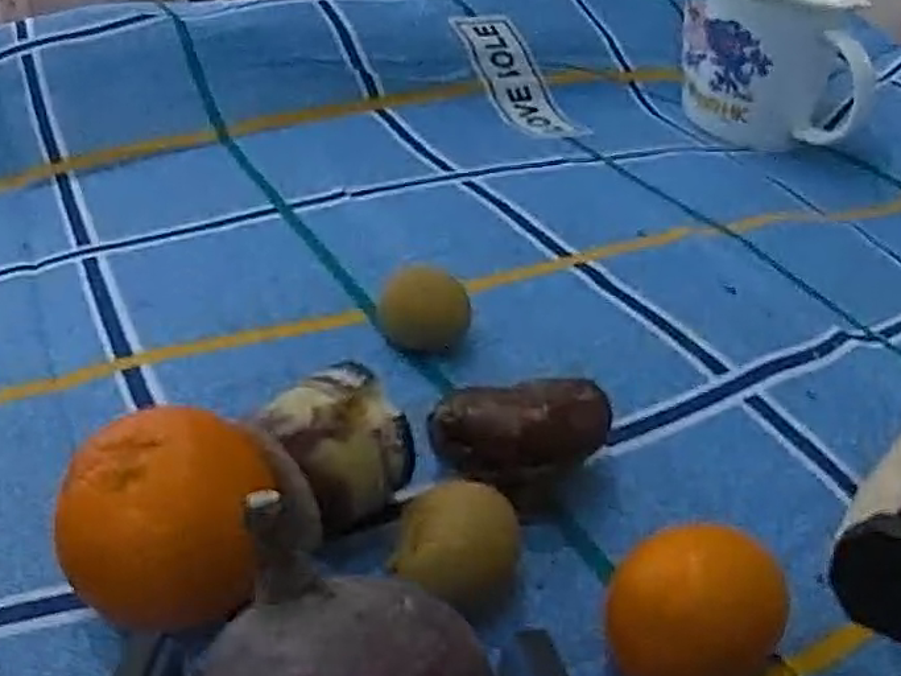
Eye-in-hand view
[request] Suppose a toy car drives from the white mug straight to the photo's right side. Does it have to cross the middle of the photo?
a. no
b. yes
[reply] a.
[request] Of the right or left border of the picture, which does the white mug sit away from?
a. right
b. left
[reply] b.
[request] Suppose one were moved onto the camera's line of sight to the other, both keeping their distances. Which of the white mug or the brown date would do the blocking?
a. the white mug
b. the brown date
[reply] b.
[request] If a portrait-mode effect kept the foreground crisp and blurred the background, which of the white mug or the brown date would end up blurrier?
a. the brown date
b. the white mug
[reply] b.
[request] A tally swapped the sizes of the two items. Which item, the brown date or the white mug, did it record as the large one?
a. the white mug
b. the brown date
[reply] b.
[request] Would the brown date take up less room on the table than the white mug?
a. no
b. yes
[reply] b.
